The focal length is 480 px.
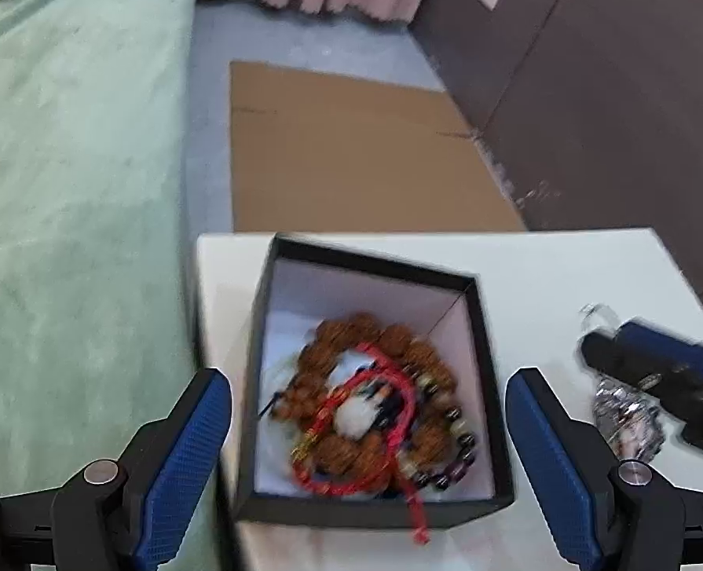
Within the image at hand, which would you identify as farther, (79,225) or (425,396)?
(79,225)

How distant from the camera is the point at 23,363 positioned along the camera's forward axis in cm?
19.2

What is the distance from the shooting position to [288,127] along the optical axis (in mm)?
1075

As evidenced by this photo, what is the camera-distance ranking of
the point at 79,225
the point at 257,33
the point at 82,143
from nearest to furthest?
the point at 79,225 < the point at 82,143 < the point at 257,33

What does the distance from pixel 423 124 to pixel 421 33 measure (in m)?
0.528

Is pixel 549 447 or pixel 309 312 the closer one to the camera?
pixel 549 447

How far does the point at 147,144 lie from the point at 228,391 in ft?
0.842

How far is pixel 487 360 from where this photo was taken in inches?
8.26

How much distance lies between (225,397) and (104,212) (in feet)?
0.658

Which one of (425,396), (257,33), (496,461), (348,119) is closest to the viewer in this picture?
(496,461)

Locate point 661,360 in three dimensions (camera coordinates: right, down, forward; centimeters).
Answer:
(12.3, 3.3, 16.3)

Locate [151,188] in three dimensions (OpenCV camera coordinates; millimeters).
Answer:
(-129, -60, 287)

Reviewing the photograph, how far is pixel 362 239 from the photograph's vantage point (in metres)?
0.310

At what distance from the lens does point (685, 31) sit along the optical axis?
0.637 m

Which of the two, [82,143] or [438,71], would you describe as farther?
[438,71]

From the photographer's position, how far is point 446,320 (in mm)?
249

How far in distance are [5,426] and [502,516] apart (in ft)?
0.806

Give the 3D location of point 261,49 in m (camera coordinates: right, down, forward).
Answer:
(-0.266, -0.682, 1.270)

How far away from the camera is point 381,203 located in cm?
101.1

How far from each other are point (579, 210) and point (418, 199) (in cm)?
35.8

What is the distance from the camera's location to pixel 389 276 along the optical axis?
0.758 ft

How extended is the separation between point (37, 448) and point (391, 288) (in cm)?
18.6

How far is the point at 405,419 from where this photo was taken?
0.200 meters
